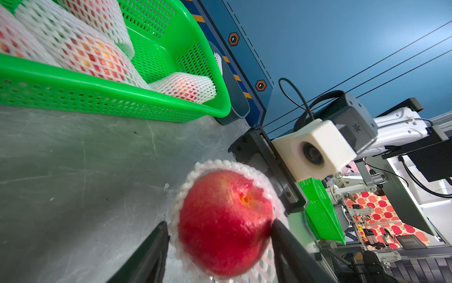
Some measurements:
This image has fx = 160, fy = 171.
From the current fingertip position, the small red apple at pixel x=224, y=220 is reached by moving 0.002 m right, 0.018 m up and 0.008 m back.
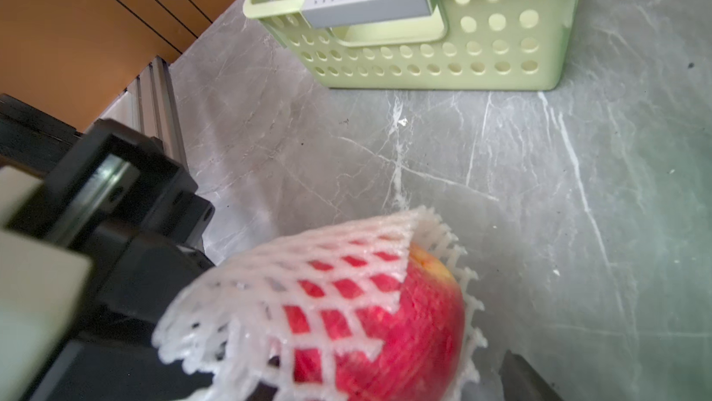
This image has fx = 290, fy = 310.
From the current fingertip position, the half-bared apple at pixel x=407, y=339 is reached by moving 0.003 m right, 0.024 m up and 0.008 m back.
